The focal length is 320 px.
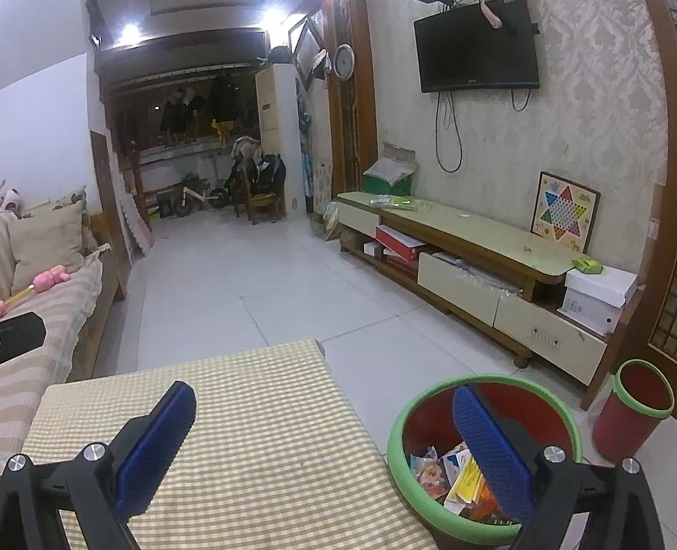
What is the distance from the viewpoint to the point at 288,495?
27.2 centimetres

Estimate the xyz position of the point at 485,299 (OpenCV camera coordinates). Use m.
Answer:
(0.580, 0.089, 1.168)

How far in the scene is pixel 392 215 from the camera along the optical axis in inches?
63.59

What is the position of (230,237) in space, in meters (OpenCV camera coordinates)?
(-0.988, -0.350, 2.811)

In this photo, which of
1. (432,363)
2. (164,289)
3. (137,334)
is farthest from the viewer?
(164,289)

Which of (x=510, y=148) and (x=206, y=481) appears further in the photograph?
(x=510, y=148)

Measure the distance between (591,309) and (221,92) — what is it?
4.417m

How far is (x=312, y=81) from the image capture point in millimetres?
2778

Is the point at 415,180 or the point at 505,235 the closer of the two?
the point at 505,235

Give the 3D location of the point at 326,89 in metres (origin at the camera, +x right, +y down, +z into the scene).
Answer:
(-0.090, -1.707, 2.592)

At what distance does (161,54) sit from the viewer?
284.5cm

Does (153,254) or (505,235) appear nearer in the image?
(505,235)

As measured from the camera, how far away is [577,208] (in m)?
1.028

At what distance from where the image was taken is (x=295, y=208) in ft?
10.903

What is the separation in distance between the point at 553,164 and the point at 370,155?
141.0cm

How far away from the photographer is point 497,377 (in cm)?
38.4

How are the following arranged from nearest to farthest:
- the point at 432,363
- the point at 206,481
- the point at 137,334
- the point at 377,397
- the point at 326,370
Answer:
1. the point at 206,481
2. the point at 326,370
3. the point at 377,397
4. the point at 432,363
5. the point at 137,334

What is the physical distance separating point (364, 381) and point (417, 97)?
164.3cm

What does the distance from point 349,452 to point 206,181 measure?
15.506 ft

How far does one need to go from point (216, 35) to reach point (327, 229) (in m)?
2.802

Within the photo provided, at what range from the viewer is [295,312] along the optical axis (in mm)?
1535

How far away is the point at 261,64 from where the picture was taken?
2.828 meters

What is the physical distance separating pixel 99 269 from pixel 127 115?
10.927 feet
